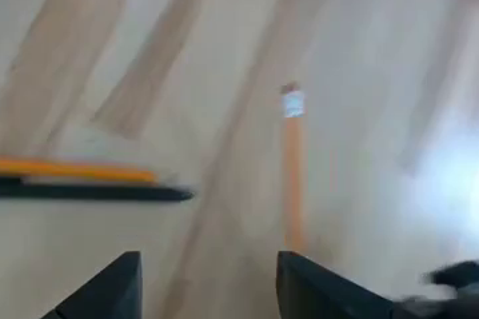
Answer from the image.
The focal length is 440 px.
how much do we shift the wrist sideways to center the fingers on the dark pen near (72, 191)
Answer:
Maybe 0.074 metres left.
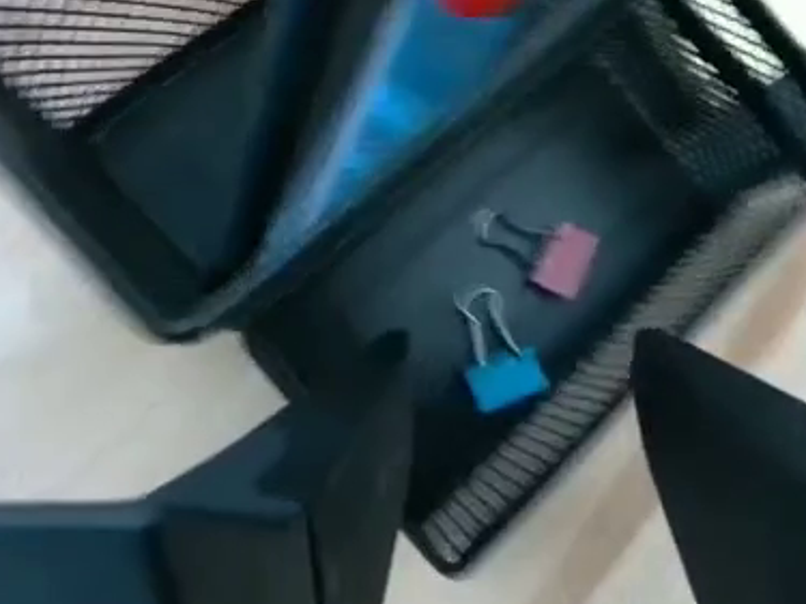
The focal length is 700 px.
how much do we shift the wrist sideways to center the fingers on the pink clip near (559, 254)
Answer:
Maybe 0.012 metres right.
